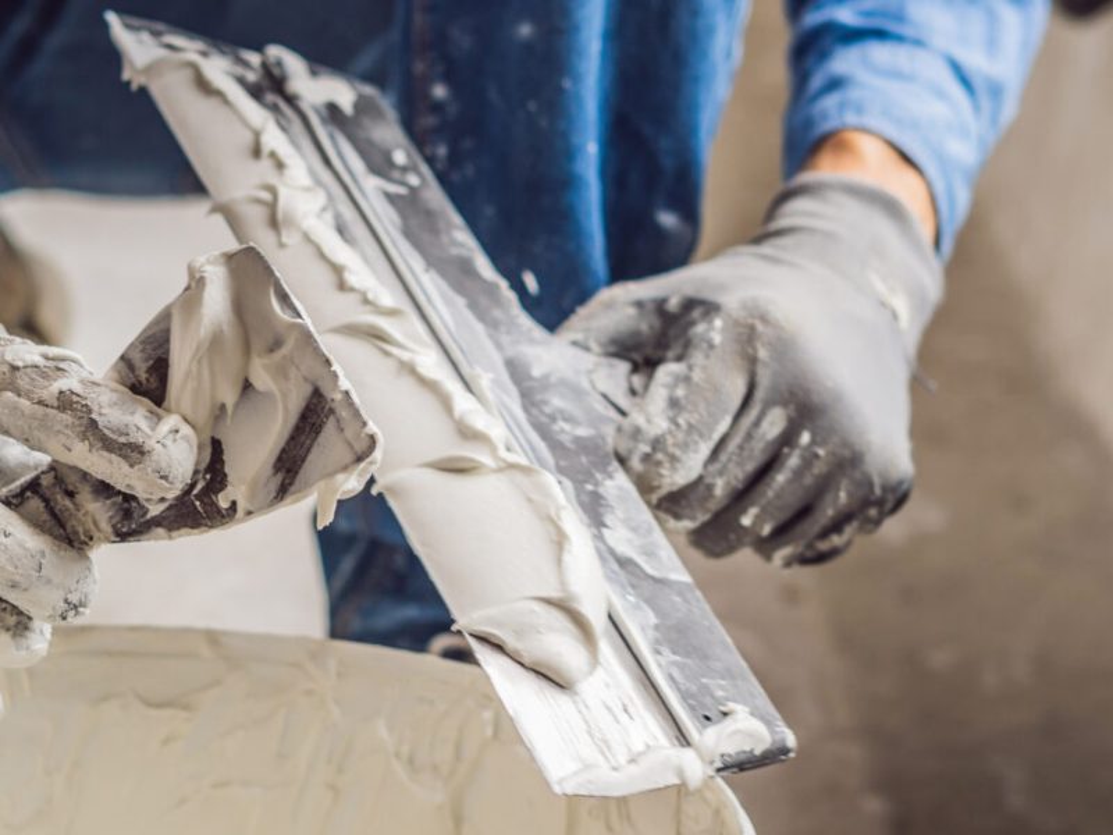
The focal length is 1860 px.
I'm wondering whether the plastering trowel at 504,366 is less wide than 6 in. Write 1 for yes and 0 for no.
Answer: 1
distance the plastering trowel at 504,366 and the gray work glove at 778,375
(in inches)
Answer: 4.4 in
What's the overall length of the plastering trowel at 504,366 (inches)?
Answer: 13.8 in
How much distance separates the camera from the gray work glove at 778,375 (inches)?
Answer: 28.5 in
